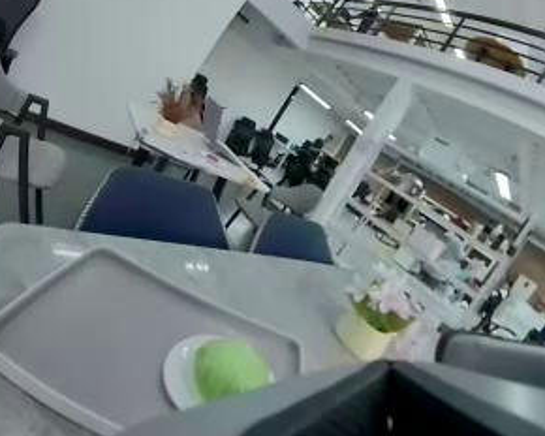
Looking at this photo, what's the depth of the vegetable located at (228, 369)? Tell me briefly.
Close to 0.33 m.
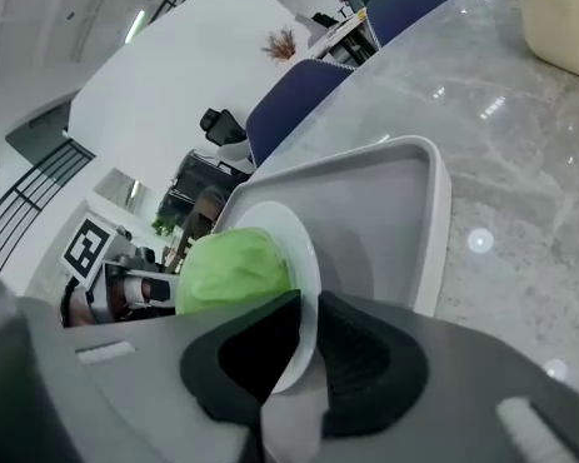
Looking at this photo, what's the depth of the tray located at (417, 199)? Tell me briefly.
Close to 0.10 m.
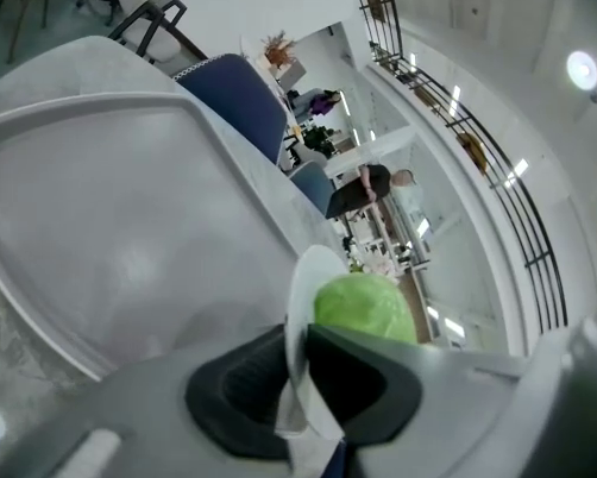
Looking at this photo, what's the depth of point (137, 222)? Tell me briefly.
Close to 0.11 m.
